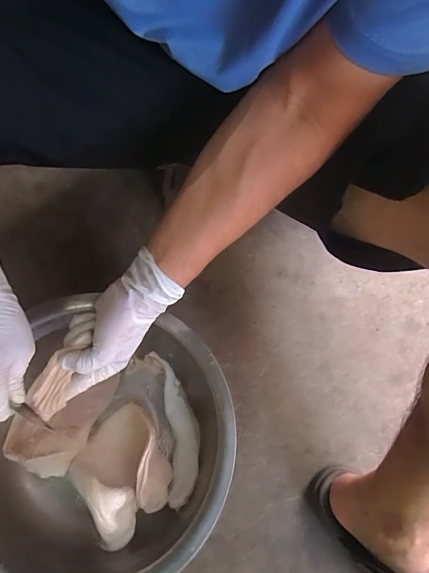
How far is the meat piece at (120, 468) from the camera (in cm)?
46.8
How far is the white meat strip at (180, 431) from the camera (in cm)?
49.6
